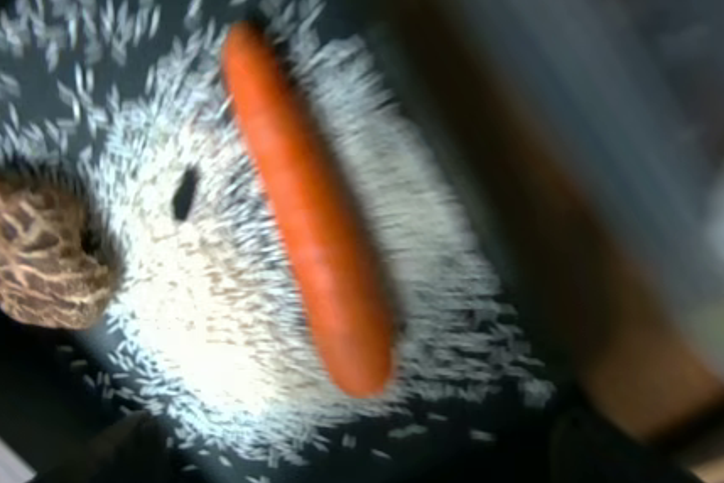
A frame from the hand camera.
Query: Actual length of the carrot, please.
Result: approximately 14.2 centimeters
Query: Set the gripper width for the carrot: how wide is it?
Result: approximately 2.8 centimeters
